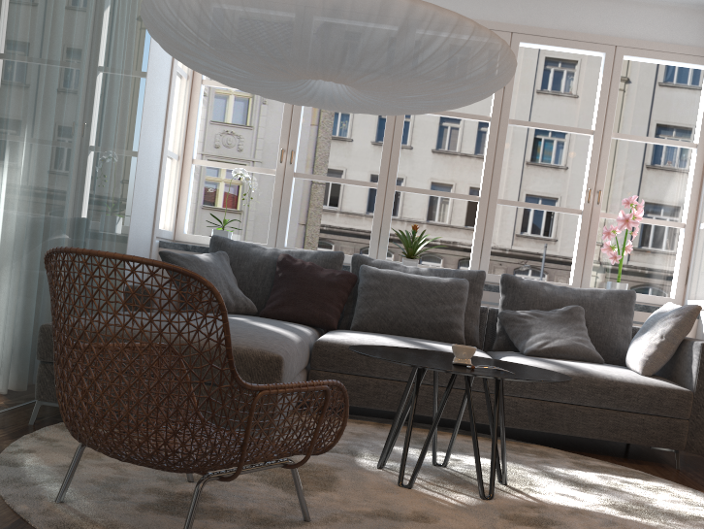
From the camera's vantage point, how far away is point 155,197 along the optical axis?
211 inches

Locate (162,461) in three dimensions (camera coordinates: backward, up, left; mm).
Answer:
(-2072, -480, 462)

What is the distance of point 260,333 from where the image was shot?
3790 millimetres

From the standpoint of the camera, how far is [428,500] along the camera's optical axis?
2.88 m

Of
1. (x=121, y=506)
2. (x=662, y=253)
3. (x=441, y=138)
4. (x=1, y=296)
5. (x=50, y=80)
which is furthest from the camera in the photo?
(x=441, y=138)

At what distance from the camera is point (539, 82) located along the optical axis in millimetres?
58635

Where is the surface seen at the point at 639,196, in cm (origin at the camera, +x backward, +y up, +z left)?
(-5345, 421, -1791)

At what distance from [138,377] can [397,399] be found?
2.34 metres

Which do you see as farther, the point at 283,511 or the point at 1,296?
the point at 1,296

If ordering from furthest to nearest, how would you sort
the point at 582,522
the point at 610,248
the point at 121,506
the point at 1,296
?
the point at 610,248, the point at 1,296, the point at 582,522, the point at 121,506

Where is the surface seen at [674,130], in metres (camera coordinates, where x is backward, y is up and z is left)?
(-53.01, 8.20, -19.82)

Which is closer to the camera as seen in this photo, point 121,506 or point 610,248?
point 121,506

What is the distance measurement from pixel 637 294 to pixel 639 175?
5083 centimetres

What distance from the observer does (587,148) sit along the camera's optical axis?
188 ft

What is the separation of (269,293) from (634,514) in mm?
2633

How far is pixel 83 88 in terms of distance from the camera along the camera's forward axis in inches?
159

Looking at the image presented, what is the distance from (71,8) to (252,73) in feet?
3.41

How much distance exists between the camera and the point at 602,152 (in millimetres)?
5722

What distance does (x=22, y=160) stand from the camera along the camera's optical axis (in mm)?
3501

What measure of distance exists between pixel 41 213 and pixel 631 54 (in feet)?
12.9

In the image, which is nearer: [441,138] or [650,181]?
[650,181]

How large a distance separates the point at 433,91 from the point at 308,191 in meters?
59.3

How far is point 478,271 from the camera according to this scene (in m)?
5.21
